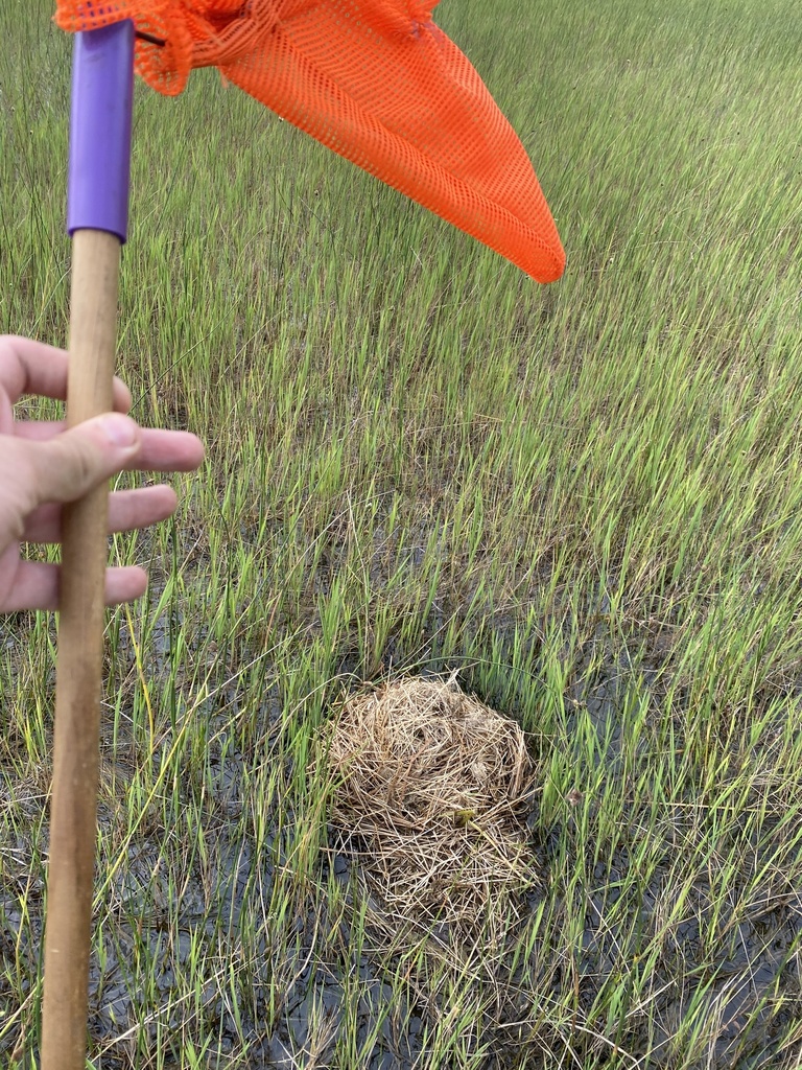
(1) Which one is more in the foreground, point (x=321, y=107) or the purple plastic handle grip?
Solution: The purple plastic handle grip.
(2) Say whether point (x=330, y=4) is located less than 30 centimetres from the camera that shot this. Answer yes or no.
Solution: No.
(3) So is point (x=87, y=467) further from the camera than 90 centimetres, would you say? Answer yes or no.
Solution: No.
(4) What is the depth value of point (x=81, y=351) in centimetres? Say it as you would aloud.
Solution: Forty-five centimetres.
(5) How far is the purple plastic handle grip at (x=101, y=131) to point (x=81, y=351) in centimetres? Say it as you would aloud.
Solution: Ten centimetres.
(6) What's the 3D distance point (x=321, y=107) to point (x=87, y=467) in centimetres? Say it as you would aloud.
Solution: Thirty-five centimetres.
